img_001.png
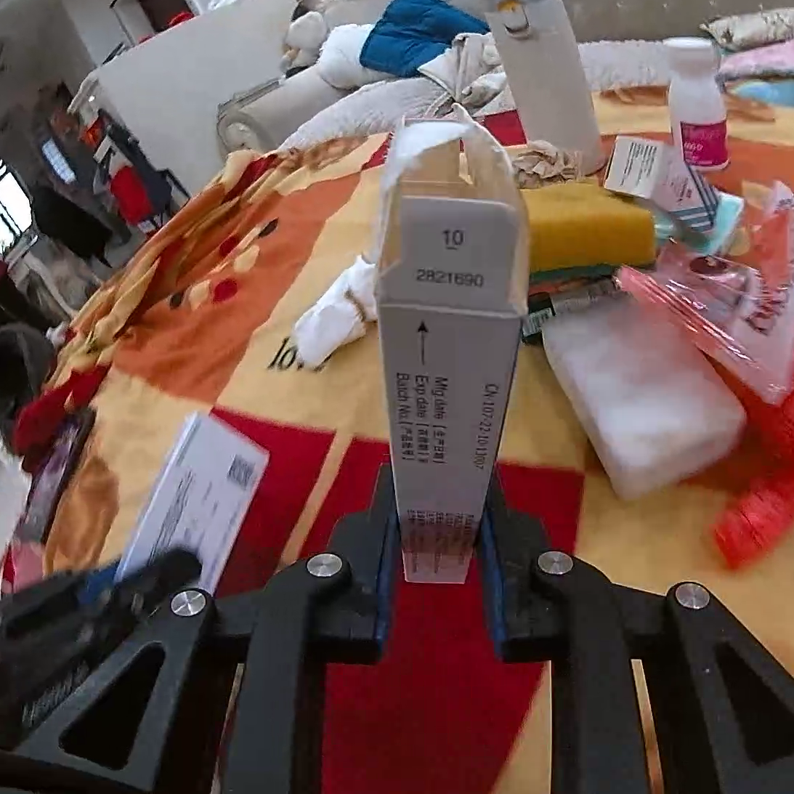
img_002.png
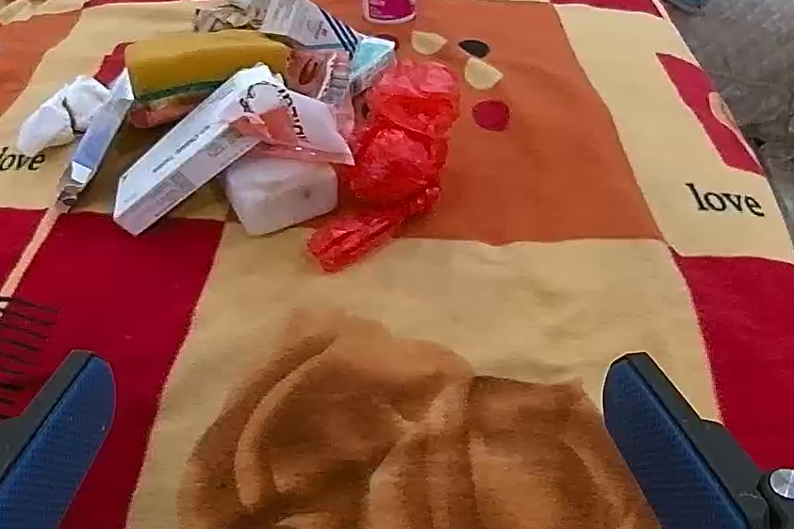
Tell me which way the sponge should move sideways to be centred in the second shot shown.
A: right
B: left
A
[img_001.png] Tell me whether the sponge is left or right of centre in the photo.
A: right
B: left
A
